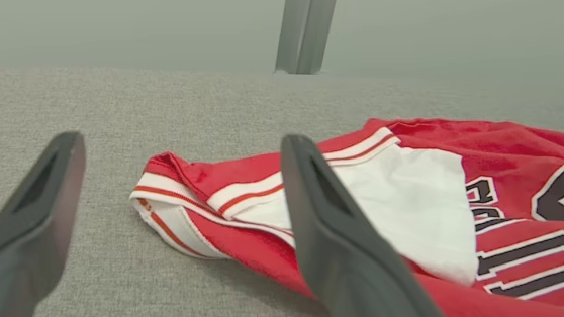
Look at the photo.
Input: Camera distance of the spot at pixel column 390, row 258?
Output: about 8.0 centimeters
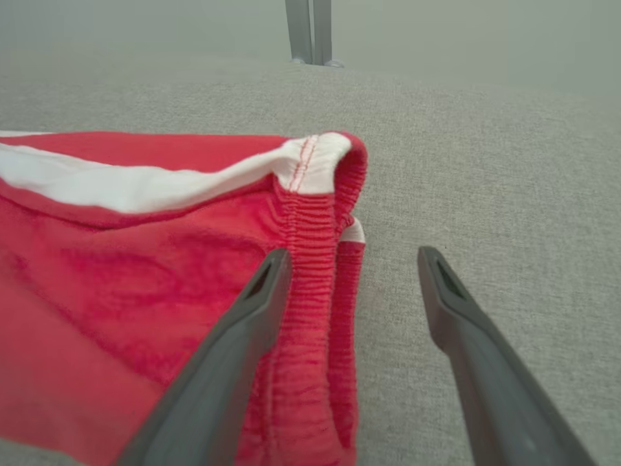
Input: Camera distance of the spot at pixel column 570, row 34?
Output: about 44.2 centimeters
